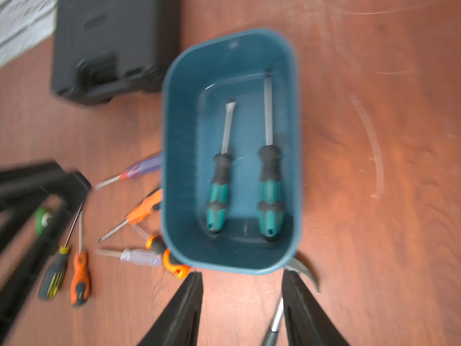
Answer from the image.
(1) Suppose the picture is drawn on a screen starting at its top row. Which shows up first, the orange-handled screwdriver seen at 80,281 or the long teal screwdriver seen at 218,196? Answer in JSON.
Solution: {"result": "the long teal screwdriver"}
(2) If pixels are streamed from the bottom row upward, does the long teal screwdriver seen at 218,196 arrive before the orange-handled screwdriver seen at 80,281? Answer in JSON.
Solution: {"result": "no"}
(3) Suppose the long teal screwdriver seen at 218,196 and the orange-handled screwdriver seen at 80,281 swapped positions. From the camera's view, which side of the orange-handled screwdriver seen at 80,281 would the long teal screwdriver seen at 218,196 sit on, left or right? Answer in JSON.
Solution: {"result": "left"}
